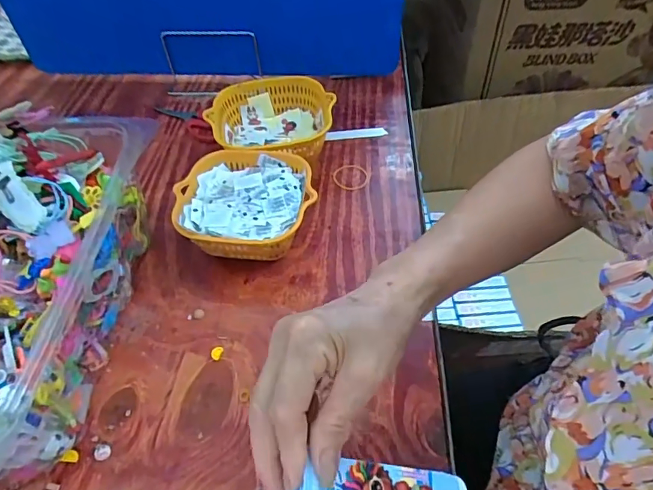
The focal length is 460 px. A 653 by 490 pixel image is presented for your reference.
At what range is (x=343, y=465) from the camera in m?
0.261

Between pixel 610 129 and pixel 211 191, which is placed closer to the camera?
pixel 610 129

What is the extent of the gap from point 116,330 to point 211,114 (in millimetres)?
283

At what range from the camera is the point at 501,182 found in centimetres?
35.3

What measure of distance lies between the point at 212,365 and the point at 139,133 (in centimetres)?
24.1

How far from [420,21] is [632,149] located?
988mm

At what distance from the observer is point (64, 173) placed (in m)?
0.421

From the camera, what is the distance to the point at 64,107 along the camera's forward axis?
73.8cm

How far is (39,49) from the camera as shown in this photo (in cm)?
75.8

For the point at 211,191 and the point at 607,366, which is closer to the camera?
the point at 607,366

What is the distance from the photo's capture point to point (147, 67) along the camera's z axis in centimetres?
78.5

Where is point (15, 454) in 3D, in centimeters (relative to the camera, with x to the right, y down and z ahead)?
(-21.4, 14.4, 31.3)

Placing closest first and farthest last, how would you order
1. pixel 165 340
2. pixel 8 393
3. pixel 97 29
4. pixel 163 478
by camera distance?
pixel 8 393 < pixel 163 478 < pixel 165 340 < pixel 97 29

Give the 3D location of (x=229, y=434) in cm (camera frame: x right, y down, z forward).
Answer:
(-8.2, 16.0, 38.7)

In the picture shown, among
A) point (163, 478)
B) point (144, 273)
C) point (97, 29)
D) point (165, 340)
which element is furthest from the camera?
point (97, 29)

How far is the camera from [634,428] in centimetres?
21.3

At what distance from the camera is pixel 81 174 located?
429 mm

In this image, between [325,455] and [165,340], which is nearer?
[325,455]

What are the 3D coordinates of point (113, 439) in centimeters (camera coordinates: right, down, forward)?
(-18.1, 16.5, 38.8)

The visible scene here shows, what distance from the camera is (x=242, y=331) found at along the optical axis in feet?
1.472

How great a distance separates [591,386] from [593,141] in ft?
0.554

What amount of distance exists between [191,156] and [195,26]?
19.1cm

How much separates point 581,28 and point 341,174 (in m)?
0.569
